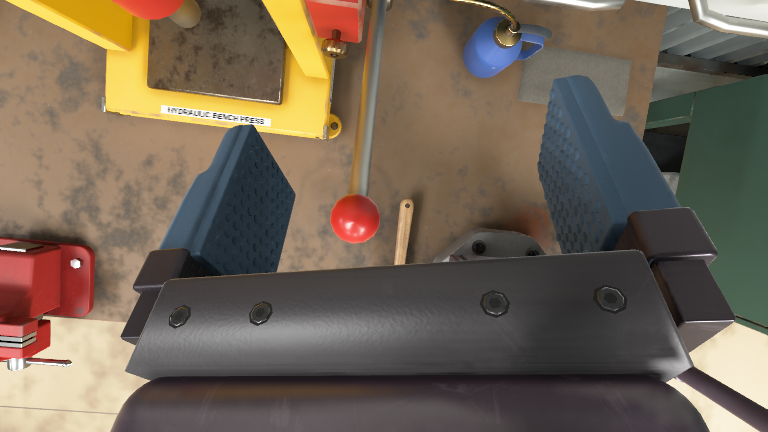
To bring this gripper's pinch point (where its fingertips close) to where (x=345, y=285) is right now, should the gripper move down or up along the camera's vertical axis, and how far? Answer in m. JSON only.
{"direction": "down", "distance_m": 0.038}

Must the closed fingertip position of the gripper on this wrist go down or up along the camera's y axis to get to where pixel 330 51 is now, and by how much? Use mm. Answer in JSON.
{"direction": "up", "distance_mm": 139}

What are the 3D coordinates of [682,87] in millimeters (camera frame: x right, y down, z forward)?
(1031, -444, 1256)

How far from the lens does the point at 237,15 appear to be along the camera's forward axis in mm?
542

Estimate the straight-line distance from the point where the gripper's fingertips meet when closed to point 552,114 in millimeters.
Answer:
49

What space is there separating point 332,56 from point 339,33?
0.023 meters

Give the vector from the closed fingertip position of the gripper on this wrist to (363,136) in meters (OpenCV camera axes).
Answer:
(-0.021, -0.033, 0.132)

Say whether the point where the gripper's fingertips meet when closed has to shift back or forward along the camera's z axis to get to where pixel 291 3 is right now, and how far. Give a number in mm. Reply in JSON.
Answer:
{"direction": "forward", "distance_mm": 190}

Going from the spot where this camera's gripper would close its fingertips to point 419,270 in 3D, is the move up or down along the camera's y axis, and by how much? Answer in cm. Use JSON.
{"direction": "down", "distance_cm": 3.5}

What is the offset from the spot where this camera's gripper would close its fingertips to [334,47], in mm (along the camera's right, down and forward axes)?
(-55, -141, 229)

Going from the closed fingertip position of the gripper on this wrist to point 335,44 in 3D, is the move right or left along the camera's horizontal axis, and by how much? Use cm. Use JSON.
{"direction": "left", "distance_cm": 5.4}

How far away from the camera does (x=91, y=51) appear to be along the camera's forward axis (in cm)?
60.4

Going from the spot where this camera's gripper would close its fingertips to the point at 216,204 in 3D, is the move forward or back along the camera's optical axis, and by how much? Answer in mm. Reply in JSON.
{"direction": "back", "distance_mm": 27}

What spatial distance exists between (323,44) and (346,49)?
23mm

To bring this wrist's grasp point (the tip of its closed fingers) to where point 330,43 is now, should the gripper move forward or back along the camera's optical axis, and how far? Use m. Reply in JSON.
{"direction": "forward", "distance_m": 0.229}

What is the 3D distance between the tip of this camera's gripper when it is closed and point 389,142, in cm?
53.3

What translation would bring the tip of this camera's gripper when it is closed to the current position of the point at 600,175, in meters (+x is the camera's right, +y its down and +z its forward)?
(0.042, 0.016, -0.048)

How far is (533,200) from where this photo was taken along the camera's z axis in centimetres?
68.0

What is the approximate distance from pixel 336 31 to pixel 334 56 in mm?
23

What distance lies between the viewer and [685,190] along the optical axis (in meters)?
1.030
